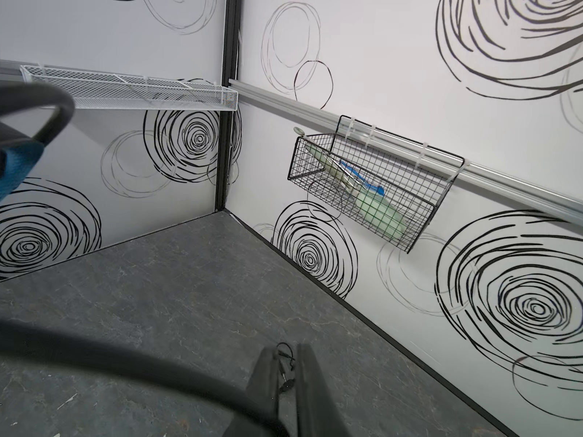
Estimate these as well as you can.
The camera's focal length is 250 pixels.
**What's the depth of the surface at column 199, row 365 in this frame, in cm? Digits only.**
46.9

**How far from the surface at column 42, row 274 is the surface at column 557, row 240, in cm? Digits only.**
102.4

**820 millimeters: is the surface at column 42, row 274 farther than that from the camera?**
no

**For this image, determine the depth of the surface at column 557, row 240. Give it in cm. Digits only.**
41.8

